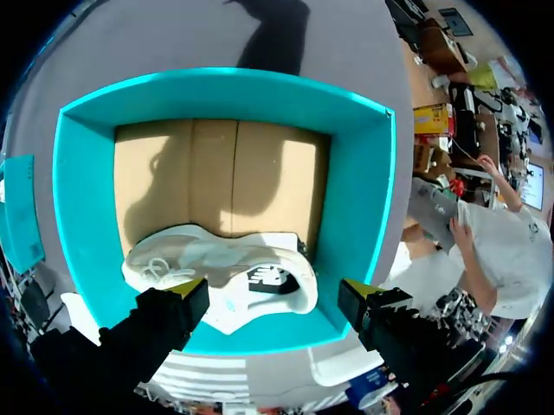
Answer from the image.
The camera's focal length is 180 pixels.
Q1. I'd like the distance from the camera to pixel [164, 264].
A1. It's about 19.0 cm away.

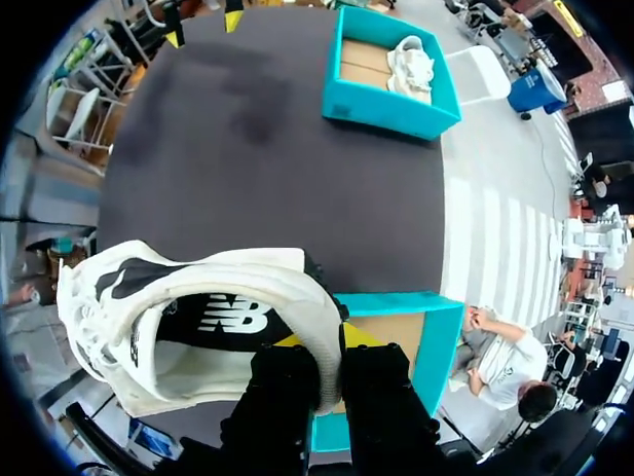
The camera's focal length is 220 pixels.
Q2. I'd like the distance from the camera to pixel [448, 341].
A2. It's about 36.9 cm away.

